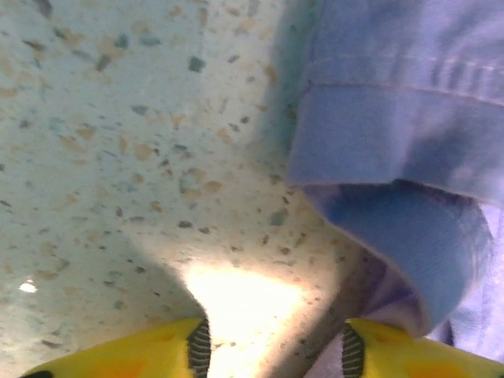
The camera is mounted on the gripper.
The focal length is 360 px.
Across and up/down, how far is the lavender cloth at pixel (436, 75) from where the TCP is pointing? -> right: 3.3 cm / up: 6.3 cm
How far forward must the end effector still travel before its fingertips come level with the lavender cloth at pixel (436, 75)? -> approx. 1.0 cm
